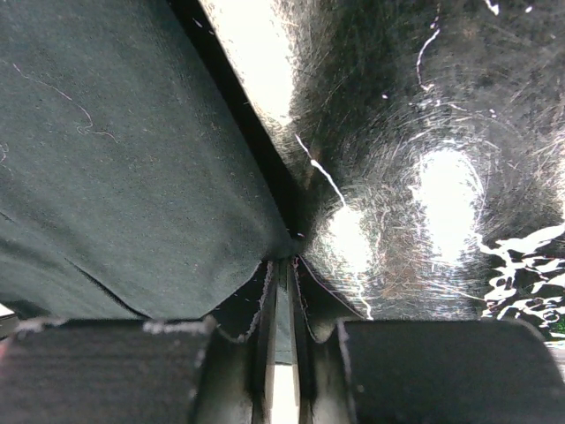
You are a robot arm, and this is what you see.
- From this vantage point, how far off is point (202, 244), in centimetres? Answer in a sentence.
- The z-distance from the camera to point (202, 244) is 15.0 centimetres.
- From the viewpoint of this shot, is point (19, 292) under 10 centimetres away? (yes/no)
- no
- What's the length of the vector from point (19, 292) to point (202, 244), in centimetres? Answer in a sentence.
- The distance from point (19, 292) to point (202, 244) is 18.0 centimetres.
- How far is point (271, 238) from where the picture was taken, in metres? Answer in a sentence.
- In camera coordinates, point (271, 238) has a depth of 0.138 metres.
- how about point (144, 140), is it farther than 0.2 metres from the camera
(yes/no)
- no
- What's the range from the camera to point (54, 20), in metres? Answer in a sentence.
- Looking through the camera, point (54, 20) is about 0.085 metres away.
